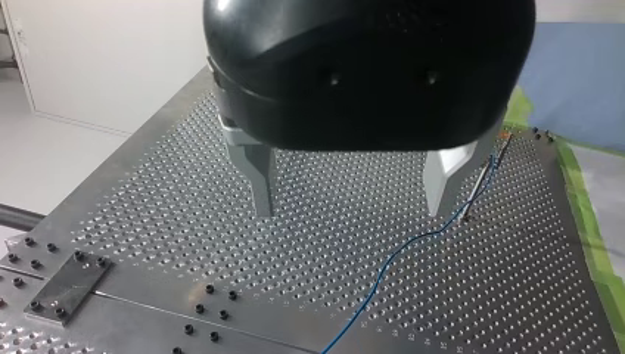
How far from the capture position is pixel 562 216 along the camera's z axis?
79.7 centimetres

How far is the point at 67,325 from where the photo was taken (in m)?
0.495

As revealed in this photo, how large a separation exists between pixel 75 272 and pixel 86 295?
0.128ft

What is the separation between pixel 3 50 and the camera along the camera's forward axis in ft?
6.785

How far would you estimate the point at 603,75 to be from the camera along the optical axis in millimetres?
1236

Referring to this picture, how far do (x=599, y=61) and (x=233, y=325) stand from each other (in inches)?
49.63

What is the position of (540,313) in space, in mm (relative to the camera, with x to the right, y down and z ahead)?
(304, 167, 614)

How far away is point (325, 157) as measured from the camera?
2.731ft

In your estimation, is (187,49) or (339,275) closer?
(339,275)

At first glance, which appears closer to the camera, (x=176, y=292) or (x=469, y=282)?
(x=176, y=292)

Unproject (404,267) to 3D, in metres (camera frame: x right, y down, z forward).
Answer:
(0.125, 0.110, 0.643)

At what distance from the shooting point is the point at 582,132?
46.04 inches

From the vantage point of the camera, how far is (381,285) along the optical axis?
610mm

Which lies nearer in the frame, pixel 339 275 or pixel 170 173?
pixel 339 275

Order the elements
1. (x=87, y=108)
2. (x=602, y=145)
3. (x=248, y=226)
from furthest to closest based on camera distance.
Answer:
(x=87, y=108)
(x=602, y=145)
(x=248, y=226)

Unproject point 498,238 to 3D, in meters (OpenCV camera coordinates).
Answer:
(0.293, 0.076, 0.725)

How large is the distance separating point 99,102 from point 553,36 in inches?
65.96

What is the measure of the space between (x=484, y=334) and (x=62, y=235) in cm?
56.2

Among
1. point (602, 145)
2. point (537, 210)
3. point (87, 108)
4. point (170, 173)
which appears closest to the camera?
point (170, 173)

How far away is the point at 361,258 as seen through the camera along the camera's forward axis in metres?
0.642

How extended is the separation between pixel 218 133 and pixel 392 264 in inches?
16.28

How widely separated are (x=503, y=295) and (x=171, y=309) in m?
0.443

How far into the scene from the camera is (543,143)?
100.2 centimetres
